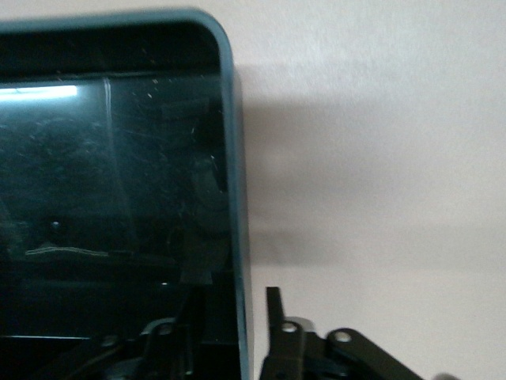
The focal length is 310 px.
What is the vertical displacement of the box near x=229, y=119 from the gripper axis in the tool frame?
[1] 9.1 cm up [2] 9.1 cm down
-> [1] 9.1 cm up
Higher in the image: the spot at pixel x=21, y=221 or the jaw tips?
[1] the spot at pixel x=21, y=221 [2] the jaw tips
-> [1] the spot at pixel x=21, y=221
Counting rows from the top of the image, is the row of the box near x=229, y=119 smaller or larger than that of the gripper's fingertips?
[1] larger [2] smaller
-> [2] smaller
